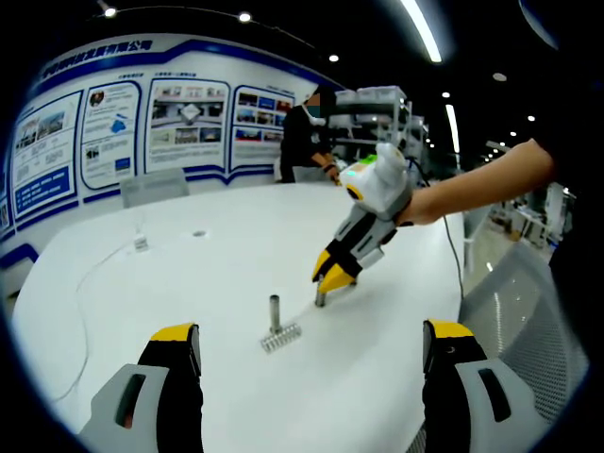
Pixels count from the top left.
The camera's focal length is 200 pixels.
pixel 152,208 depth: 71.0 centimeters
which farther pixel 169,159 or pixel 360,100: pixel 360,100
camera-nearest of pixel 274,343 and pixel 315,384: pixel 315,384
